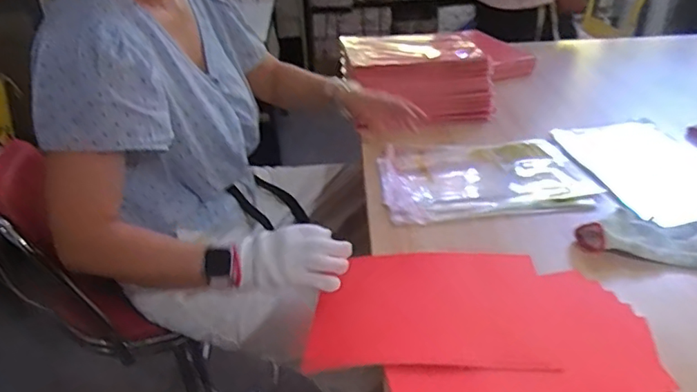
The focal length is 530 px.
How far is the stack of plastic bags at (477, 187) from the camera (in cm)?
95.8
